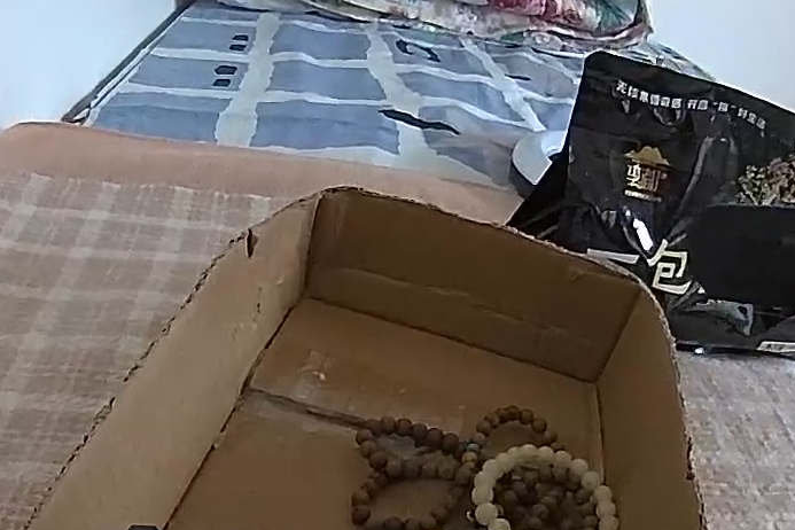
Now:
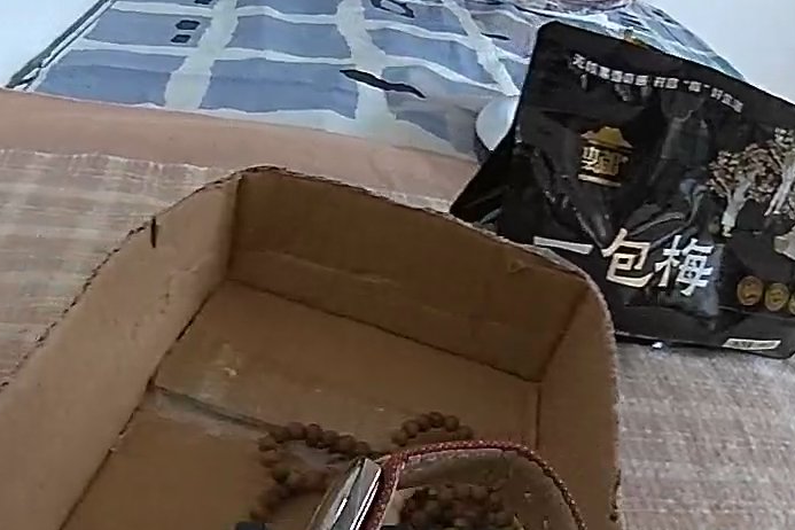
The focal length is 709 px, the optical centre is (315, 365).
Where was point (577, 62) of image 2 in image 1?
[620, 87]
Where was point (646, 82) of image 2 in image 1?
[680, 104]
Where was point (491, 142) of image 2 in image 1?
[531, 172]
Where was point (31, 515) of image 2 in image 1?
[151, 500]
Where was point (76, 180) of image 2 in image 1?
[146, 209]
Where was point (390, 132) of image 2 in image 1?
[433, 166]
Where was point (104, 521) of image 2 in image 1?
[215, 509]
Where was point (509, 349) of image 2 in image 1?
[570, 352]
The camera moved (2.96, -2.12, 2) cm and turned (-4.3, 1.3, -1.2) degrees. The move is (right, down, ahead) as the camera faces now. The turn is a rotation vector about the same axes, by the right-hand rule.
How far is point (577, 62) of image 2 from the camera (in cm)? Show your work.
Match in image 1: (620, 87)
Lens distortion: too large to triangulate
Depth by eye: about 27.0 cm
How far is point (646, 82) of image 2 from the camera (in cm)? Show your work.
Match in image 1: (680, 104)
Lens distortion: too large to triangulate
Depth by eye: about 27.6 cm
